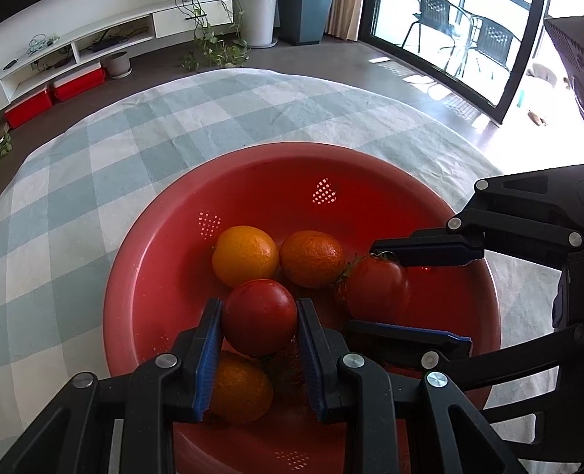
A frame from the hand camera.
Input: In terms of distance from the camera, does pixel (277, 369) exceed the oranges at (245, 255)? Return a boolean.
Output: False
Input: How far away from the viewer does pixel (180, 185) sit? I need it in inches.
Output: It's about 5.8 in away.
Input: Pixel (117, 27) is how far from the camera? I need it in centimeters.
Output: Close to 117.4 cm.
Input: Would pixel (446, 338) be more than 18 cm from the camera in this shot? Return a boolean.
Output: False
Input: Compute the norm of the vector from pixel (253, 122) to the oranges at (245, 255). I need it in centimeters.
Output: Close to 18.5 cm.
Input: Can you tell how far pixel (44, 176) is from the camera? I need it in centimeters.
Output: It's 21.2 cm away.
